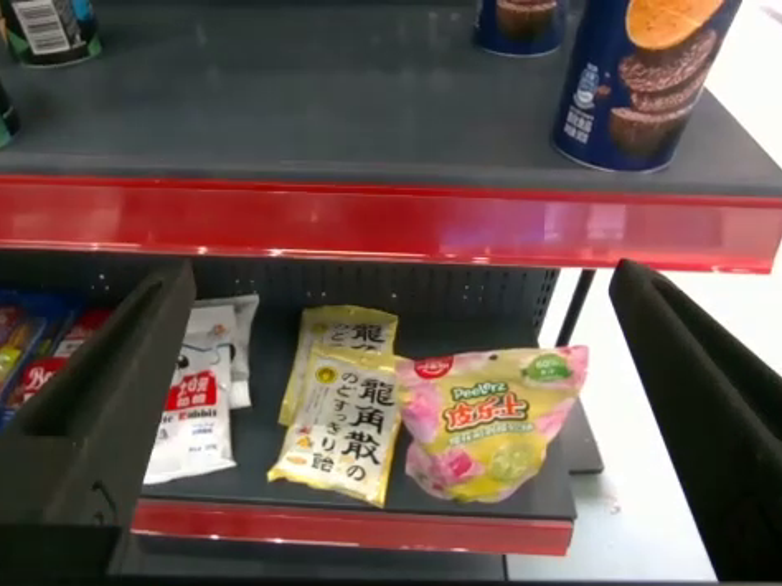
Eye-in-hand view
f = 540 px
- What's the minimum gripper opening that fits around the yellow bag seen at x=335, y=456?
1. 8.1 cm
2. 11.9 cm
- 2. 11.9 cm
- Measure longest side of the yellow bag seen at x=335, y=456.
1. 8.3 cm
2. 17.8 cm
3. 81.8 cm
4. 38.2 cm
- 2. 17.8 cm
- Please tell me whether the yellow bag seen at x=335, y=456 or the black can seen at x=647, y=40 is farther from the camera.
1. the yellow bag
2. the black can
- 1. the yellow bag
